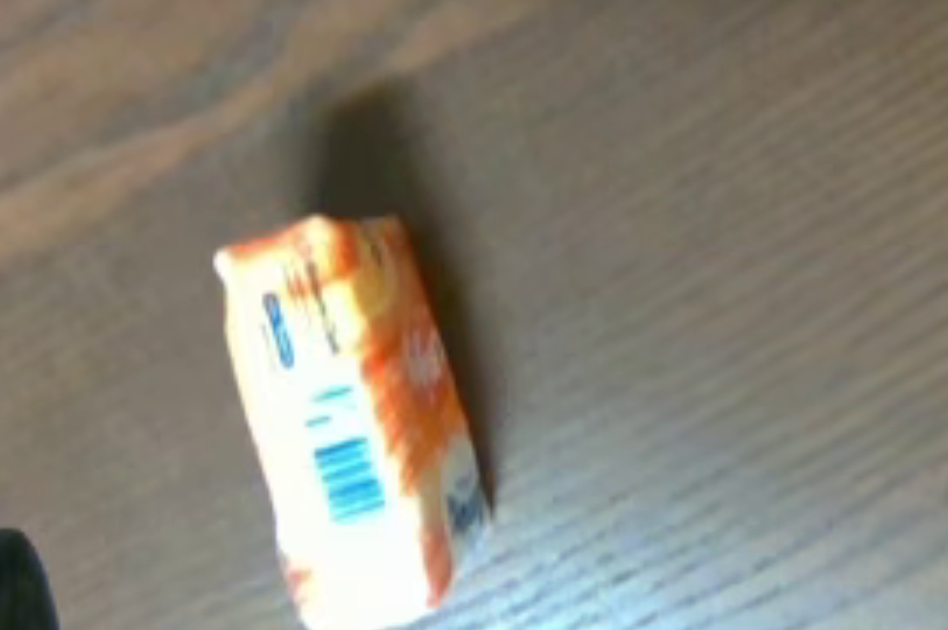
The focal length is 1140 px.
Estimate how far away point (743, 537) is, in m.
0.251
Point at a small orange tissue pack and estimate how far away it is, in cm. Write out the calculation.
Location: (355, 414)
Endpoints: (307, 222), (406, 620)
Size in pixels = sqrt((406 - 307)^2 + (620 - 222)^2) = 410 px
True size: about 7.4 cm
Distance = focal length * true size / size in pixels = 1140 * 7.4 / 410 = 20.6 cm
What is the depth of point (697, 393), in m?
0.252
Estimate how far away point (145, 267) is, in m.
0.264
